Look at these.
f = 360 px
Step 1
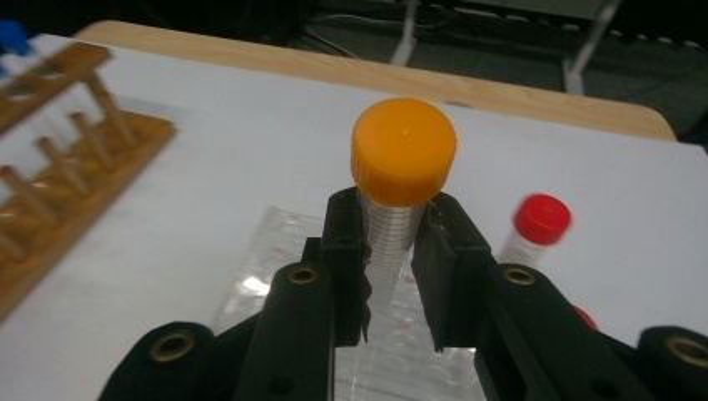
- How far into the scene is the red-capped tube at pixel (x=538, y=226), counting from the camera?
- Approximately 146 millimetres
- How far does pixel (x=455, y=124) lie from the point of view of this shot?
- Approximately 386 millimetres
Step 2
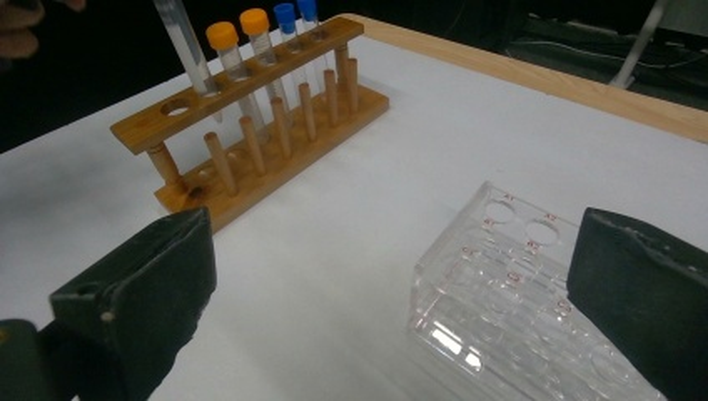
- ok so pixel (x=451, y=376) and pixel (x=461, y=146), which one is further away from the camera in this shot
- Pixel (x=461, y=146)
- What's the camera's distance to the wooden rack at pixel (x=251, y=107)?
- Approximately 307 millimetres
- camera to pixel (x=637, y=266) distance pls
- Approximately 69 millimetres
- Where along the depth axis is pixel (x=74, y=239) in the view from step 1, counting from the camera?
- Approximately 275 millimetres
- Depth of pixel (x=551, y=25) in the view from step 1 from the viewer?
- Approximately 1904 millimetres
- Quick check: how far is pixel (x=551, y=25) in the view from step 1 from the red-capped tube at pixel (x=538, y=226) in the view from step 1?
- Approximately 2215 millimetres
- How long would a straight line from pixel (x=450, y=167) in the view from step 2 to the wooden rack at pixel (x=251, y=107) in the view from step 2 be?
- Approximately 183 millimetres
